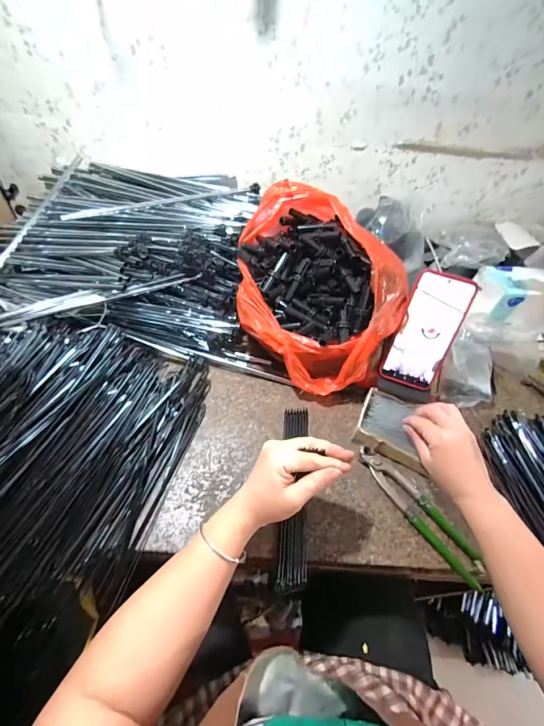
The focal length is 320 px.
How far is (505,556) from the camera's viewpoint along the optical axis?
0.323m

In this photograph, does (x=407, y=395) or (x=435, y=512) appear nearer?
(x=435, y=512)

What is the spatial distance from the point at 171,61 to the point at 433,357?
0.645 m

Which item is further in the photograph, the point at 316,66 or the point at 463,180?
the point at 463,180

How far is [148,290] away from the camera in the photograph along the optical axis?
55.3cm

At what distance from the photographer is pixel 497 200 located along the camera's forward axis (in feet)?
2.294

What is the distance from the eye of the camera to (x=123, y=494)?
15.83 inches

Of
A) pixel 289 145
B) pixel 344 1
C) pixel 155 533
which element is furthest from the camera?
pixel 289 145

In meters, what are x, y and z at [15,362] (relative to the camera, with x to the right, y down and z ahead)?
(-0.343, -0.001, 0.427)

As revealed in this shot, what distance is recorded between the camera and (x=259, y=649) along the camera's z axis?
906 mm

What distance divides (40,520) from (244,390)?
0.999ft

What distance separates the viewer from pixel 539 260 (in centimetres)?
70.0

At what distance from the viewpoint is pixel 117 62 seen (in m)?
0.537

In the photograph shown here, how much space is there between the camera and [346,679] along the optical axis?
1.293ft

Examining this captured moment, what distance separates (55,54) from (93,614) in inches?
31.93

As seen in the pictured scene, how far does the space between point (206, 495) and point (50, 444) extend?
206mm

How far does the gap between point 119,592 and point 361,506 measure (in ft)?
0.995

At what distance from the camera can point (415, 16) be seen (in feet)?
1.597

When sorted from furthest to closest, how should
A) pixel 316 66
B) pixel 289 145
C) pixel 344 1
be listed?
pixel 289 145 > pixel 316 66 > pixel 344 1

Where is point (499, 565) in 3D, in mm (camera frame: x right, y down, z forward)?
(233, 207, 327)

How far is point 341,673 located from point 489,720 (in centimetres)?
82.6

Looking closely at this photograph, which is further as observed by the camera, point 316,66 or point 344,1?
point 316,66

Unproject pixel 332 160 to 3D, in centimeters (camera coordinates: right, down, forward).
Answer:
(12.2, -40.6, 64.4)
